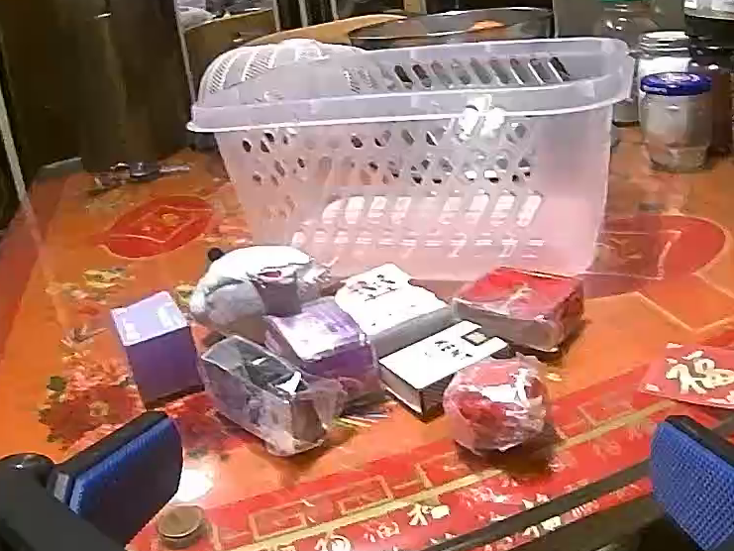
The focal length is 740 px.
Is a right pan the correct fix for the grey plush toy being off-centre?
1: yes
2: no
Answer:
2
If the photo were read like a map with north at the top, which of the wrapped purple pack seen at (x=269, y=391) or the grey plush toy would be further south?
1: the wrapped purple pack
2: the grey plush toy
Answer:
1
Which way should I slide the picture under the crop box to centre the red wrapped ball, left or right?
1: left
2: right
Answer:
1
Turn this picture upside down. Is the grey plush toy then on the right or left of the dark red pack seen at (x=522, y=307)?
1: left
2: right
Answer:
2
